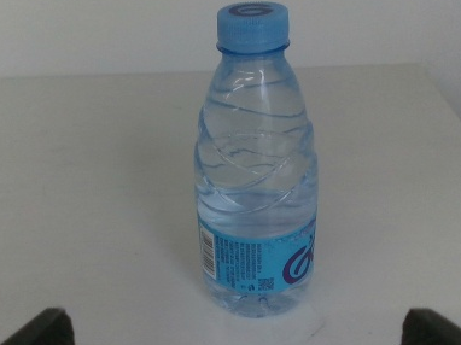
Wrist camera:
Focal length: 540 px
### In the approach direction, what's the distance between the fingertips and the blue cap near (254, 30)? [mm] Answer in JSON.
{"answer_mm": 135}

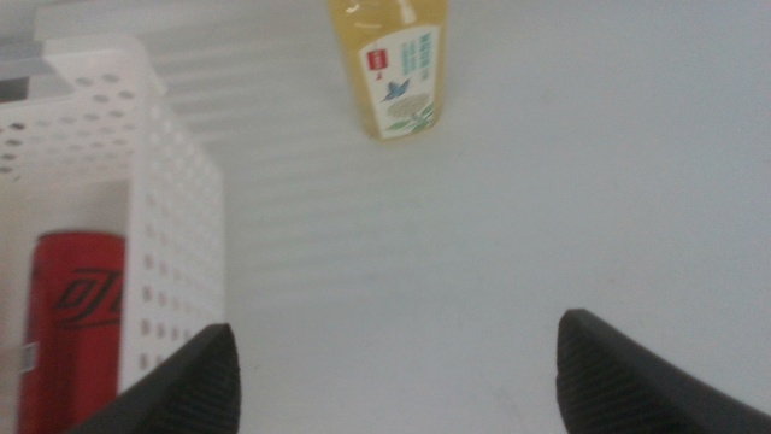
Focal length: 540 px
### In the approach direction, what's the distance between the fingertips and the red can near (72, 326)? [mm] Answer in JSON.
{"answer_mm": 153}

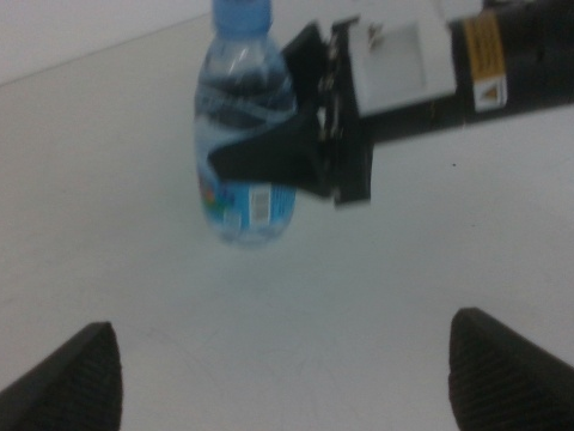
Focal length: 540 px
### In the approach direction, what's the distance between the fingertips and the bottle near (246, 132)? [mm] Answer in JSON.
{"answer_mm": 185}

